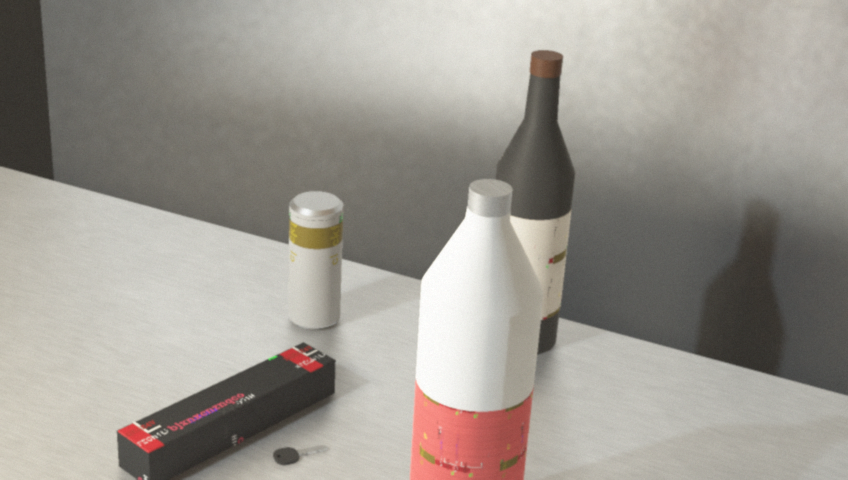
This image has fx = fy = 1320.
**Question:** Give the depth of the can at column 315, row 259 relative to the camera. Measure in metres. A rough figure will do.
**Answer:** Roughly 1.3 m.

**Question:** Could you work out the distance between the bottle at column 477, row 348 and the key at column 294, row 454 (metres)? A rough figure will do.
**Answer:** Roughly 0.3 m.

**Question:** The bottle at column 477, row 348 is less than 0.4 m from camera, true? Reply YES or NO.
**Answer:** NO.

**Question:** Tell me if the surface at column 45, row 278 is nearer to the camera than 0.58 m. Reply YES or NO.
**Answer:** NO.

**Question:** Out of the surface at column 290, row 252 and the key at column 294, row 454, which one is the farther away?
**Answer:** The surface at column 290, row 252.

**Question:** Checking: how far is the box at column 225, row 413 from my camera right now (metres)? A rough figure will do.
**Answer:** Roughly 1.1 m.

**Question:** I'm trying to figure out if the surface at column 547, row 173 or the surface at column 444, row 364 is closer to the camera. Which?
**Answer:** The surface at column 444, row 364.

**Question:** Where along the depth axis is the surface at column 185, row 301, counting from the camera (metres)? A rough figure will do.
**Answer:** Roughly 1.4 m.

